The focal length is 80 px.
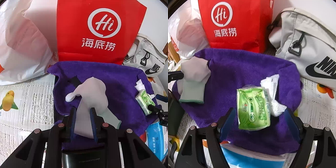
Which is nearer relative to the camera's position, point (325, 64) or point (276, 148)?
point (276, 148)

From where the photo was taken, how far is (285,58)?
0.614 ft

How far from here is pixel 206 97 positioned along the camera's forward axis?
0.17 m

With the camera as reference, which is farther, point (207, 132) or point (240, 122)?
point (240, 122)

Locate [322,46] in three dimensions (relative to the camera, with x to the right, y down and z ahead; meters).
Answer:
(0.155, -0.090, 0.111)

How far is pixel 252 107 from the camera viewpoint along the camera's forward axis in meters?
0.12

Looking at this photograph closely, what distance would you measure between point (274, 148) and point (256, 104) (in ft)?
0.25

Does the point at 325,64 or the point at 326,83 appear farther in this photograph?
the point at 326,83

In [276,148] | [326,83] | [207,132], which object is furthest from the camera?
[326,83]

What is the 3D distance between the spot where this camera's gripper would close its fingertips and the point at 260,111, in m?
0.007

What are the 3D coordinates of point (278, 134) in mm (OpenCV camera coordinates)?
(40, 81, 102)

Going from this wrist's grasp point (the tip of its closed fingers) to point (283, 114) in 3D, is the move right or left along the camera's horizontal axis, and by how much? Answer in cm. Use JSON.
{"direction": "right", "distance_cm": 3.7}

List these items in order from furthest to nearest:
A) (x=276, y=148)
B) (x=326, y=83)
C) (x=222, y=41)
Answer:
(x=222, y=41) → (x=326, y=83) → (x=276, y=148)

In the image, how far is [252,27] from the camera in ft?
0.53

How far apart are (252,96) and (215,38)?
251 mm

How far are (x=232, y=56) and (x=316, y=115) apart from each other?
288 mm

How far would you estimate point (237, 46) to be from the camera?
226 millimetres

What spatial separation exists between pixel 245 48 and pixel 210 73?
0.13 meters

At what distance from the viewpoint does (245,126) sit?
112mm

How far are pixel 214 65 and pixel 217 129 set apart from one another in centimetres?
22.0

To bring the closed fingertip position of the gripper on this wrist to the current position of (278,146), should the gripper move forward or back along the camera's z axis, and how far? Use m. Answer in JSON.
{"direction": "back", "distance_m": 0.040}

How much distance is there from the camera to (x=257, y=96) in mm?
134

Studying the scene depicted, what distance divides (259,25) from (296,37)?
0.09 meters

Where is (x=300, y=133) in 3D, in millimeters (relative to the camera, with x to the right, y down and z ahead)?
(46, 49, 55)

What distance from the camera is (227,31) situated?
19.1cm

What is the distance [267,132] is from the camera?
0.12 meters

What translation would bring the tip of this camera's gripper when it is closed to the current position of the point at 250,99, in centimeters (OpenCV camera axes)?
(-1.7, -1.8, 0.6)
